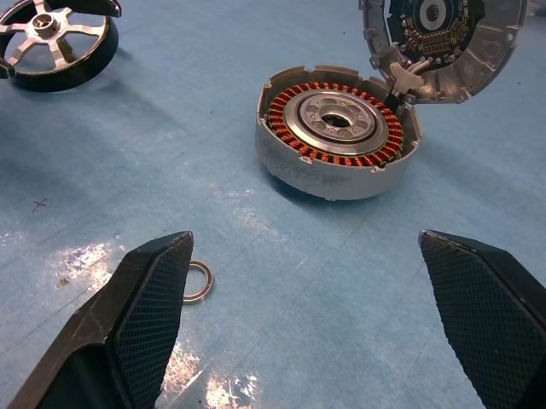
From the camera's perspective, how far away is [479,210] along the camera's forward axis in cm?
20.8

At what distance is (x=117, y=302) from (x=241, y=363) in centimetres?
9.0

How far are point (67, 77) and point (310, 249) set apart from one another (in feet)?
0.66

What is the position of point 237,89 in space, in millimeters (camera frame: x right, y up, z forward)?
(-24, 88, 255)

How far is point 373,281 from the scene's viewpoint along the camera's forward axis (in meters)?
0.17

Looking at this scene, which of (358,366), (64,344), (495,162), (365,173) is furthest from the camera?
(495,162)

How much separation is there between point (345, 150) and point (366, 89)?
0.06 meters

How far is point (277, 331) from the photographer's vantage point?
0.15 metres

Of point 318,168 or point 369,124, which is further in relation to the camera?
point 369,124

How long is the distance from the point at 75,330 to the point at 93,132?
0.18 m

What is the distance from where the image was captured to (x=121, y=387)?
6.1 cm

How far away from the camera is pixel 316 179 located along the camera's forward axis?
0.592 ft

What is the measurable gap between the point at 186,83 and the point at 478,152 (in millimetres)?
220

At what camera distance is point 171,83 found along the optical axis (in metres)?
0.25

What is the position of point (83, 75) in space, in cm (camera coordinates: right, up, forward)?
(-13.0, 9.0, 23.2)

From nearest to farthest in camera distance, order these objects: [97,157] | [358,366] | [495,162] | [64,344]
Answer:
[64,344], [358,366], [97,157], [495,162]

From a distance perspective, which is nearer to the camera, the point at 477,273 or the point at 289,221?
the point at 477,273

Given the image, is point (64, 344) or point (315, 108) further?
point (315, 108)

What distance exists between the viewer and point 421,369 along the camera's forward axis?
146 mm

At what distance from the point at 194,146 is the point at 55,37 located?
127 millimetres

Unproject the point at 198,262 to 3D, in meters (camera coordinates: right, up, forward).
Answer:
(-0.035, -0.028, 0.164)

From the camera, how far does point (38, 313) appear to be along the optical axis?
0.14 metres

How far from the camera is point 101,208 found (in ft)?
0.58
